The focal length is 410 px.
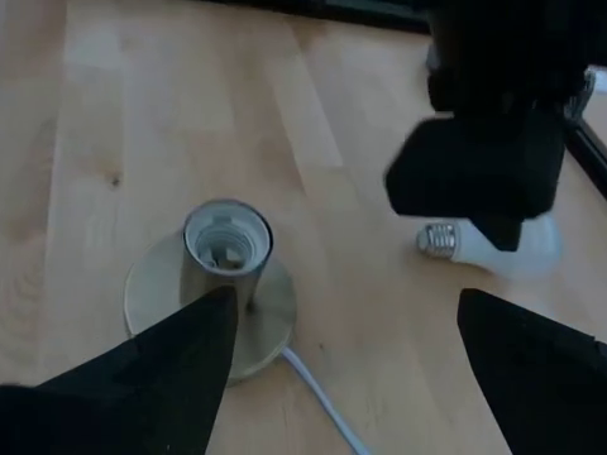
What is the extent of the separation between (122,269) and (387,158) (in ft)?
0.80

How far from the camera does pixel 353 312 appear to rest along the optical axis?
27.5 centimetres

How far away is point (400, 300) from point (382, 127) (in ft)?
0.61

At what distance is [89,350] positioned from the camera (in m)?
0.22

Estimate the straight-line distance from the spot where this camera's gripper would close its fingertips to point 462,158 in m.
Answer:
0.08

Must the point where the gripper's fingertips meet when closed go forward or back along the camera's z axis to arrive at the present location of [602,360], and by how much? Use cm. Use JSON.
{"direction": "back", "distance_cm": 4.3}

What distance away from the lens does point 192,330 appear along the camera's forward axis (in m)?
0.08

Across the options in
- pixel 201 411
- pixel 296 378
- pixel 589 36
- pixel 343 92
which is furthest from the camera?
pixel 343 92

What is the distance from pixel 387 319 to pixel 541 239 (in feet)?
0.52

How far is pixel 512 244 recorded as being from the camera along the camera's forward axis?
0.787ft

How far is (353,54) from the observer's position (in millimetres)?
462

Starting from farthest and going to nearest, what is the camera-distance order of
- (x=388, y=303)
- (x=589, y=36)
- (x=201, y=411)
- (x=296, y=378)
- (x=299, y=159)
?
(x=299, y=159), (x=388, y=303), (x=296, y=378), (x=589, y=36), (x=201, y=411)

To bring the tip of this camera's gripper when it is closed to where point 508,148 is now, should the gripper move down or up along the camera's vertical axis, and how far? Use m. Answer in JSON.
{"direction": "up", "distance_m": 0.048}

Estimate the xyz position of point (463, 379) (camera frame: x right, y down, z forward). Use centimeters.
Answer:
(10.6, 10.1, 27.0)

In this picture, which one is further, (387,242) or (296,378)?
(387,242)

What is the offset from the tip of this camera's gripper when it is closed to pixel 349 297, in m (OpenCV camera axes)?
(0.020, 0.029, 0.173)

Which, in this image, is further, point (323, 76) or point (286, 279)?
point (323, 76)

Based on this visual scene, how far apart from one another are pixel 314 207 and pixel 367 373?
0.418 feet

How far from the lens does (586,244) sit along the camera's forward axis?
0.39m

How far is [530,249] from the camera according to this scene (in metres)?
0.33

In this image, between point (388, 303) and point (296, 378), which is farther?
point (388, 303)

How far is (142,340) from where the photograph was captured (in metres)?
0.07

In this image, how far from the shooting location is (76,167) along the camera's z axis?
0.28m

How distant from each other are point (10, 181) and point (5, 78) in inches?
3.95

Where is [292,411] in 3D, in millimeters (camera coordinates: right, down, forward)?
(-6, 103, 229)

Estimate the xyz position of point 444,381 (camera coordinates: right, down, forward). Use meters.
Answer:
(0.092, 0.100, 0.266)

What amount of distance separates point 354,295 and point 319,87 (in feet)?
0.73
